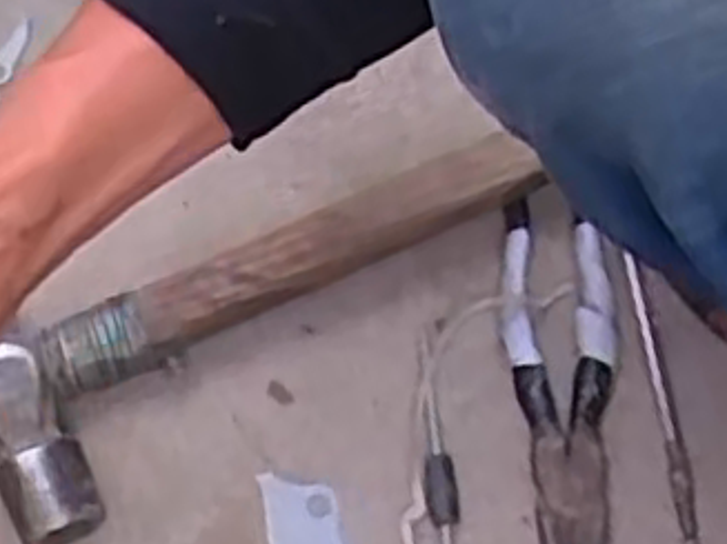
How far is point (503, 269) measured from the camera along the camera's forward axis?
2.090 ft

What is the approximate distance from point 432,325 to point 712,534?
0.484 feet

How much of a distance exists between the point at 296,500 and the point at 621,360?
0.510 feet

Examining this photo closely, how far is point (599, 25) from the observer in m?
0.29

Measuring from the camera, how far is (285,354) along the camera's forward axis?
62.2 cm

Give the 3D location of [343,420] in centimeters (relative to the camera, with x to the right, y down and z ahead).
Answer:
(-0.9, 6.6, 61.7)

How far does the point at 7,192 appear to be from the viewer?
0.38 meters

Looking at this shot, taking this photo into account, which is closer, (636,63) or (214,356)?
(636,63)

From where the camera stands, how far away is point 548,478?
591 millimetres

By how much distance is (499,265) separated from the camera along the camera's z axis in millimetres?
639

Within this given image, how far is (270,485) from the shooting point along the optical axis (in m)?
0.59

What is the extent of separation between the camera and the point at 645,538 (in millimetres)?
598

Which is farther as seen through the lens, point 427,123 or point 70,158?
point 427,123

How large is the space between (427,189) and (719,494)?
7.00 inches

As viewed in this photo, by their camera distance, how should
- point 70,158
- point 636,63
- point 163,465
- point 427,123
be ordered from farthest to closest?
point 427,123, point 163,465, point 70,158, point 636,63

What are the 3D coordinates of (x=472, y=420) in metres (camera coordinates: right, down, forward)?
(0.047, 0.065, 0.610)

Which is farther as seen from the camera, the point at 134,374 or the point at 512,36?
the point at 134,374

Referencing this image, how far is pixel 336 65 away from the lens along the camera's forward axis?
431 mm

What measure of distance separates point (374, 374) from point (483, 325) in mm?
53

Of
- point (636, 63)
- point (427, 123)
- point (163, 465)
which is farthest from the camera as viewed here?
point (427, 123)

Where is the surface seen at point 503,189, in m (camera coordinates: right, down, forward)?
(0.062, -0.037, 0.623)

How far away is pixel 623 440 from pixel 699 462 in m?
0.03

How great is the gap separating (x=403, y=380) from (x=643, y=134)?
13.49 inches
